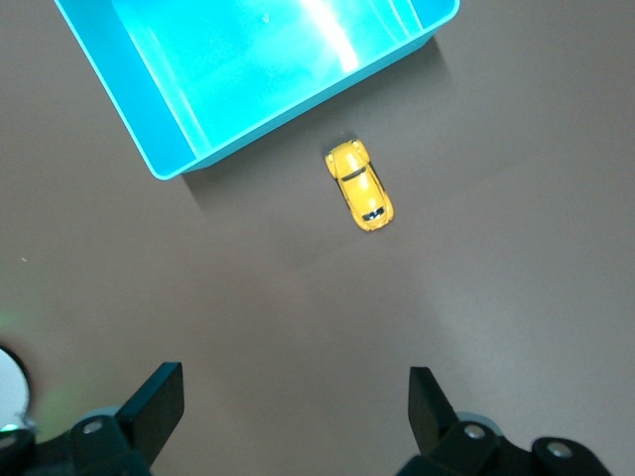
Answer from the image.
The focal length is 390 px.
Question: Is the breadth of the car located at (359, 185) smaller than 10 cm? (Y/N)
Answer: Y

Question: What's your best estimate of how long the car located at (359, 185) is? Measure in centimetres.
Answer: 10.5

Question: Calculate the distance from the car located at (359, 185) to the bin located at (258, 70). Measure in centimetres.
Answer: 17.9

